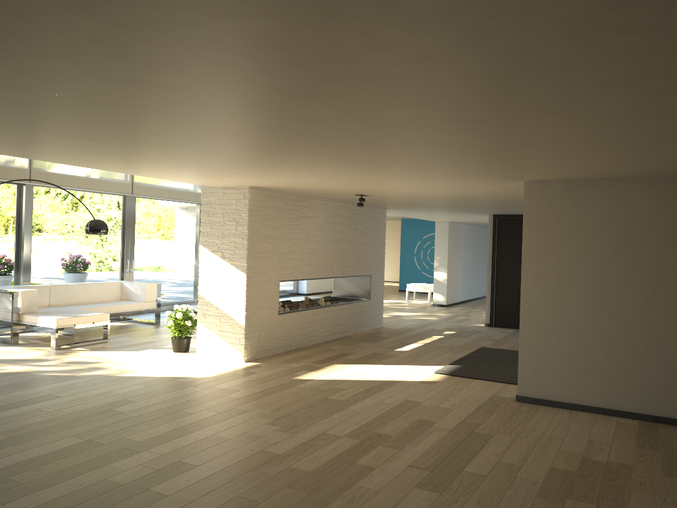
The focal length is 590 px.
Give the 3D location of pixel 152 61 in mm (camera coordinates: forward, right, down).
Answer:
(2050, -651, -647)

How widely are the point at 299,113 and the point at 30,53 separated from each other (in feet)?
3.84

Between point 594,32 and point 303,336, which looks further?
point 303,336

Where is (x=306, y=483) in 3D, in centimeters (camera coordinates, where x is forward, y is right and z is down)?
(326, -18, 132)

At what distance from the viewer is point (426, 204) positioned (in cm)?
839

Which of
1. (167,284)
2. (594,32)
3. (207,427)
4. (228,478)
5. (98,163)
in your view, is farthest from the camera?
(167,284)

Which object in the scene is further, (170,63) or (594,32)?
(170,63)

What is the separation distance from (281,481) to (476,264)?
42.2 ft

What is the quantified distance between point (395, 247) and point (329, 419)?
57.6 feet

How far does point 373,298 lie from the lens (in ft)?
30.8

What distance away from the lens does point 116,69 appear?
217 cm

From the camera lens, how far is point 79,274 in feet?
30.6

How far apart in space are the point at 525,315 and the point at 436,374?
1428 mm

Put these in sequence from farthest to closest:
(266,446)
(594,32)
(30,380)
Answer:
(30,380) → (266,446) → (594,32)

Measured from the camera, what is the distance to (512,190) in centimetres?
601

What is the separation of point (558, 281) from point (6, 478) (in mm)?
4244

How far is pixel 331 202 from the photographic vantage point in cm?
811

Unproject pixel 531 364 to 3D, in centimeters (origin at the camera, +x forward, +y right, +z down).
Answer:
(513, 169, 104)

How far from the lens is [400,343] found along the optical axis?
811 cm

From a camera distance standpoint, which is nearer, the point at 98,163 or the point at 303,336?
the point at 98,163

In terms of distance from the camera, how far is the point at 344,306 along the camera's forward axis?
8525 mm

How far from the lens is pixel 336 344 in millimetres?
7891

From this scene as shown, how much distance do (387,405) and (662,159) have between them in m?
2.78
